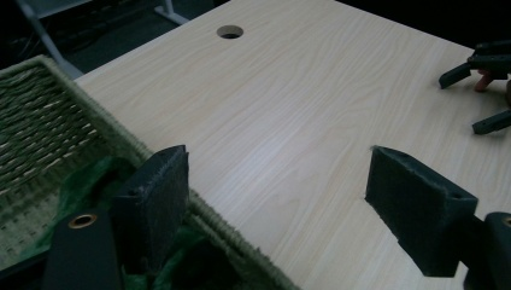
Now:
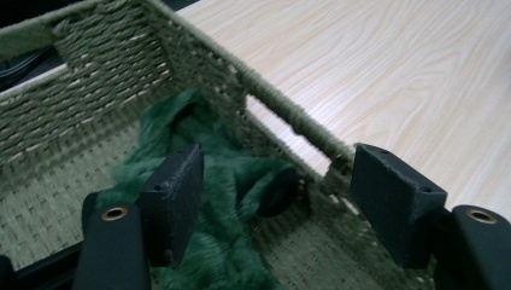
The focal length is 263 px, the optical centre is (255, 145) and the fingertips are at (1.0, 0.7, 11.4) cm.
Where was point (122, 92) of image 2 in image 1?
[42, 158]
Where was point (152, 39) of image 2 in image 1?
[70, 103]
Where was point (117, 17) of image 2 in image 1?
[24, 89]
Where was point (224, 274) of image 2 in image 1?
out of view
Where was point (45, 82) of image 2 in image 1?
out of view
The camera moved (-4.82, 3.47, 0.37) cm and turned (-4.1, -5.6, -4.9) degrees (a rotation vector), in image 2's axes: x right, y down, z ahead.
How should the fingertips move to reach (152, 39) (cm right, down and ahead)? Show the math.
Same point in image 1: (70, 103)
Lens distortion: small
Corrected for the turn = (70, 103) rotated by (4.1, 5.6, 4.9) degrees = (108, 73)
Disparity in x = 108 − 152 = -44 px
Pixels from centre = 108 − 255 = -147 px
Depth = (focal length × move right − pixels from centre × move ahead) ÷ disparity = (263 × (-4.82) − (-147) × 0.37) ÷ (-44) = (-1267.66 − (-54.39)) ÷ (-44) = -1213.27 ÷ (-44) = 27.6 cm
Right of the camera ≈ -11.0 cm
Down from the camera ≈ -11.2 cm
From the fingertips = (right, down, depth) − fingertips = (-11.0, -11.2, 27.6) − (1.0, 0.7, 11.4) = (-12.0, -11.9, 16.2) cm
Between the fingers? no
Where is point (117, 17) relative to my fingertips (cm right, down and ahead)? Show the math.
Same point in image 1: (24, 89)
Lens distortion: small
Corrected for the turn = (24, 89) rotated by (4.1, 5.6, 4.9) degrees = (68, 56)
Disparity in x = 68 − 117 = -49 px
Pixels from centre = 68 − 255 = -187 px
Depth = (focal length × move right − pixels from centre × move ahead) ÷ disparity = (263 × (-4.82) − (-187) × 0.37) ÷ (-49) = (-1267.66 − (-69.19)) ÷ (-49) = -1198.47 ÷ (-49) = 24.5 cm
Right of the camera ≈ -13.0 cm
Down from the camera ≈ -12.0 cm
From the fingertips = (right, down, depth) − fingertips = (-13.0, -12.0, 24.5) − (1.0, 0.7, 11.4) = (-14.0, -12.7, 13.1) cm
Between the fingers? no
